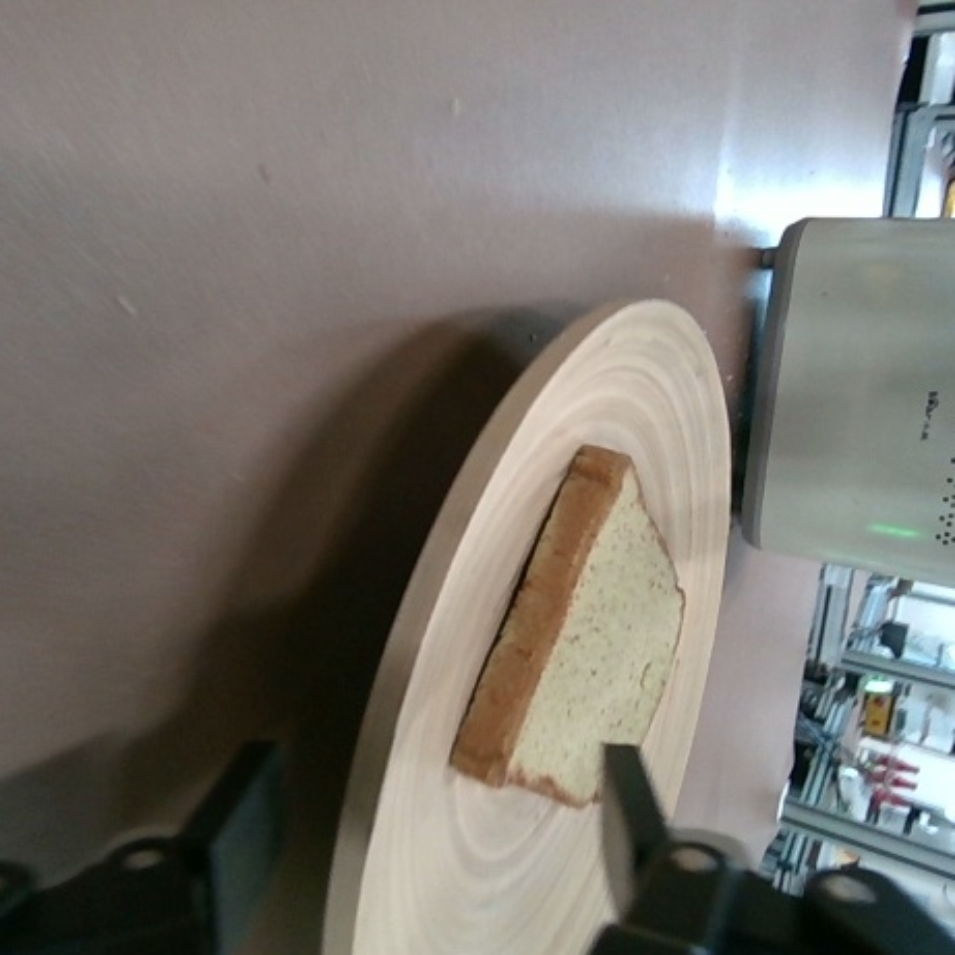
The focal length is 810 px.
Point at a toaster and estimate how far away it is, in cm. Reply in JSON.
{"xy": [889, 394], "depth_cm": 52.0}
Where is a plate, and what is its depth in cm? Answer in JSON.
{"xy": [442, 829], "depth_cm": 23.2}
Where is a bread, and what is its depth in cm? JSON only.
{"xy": [576, 632], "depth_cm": 24.9}
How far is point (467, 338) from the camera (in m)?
0.24
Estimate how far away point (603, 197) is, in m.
0.30
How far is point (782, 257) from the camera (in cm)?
53.4
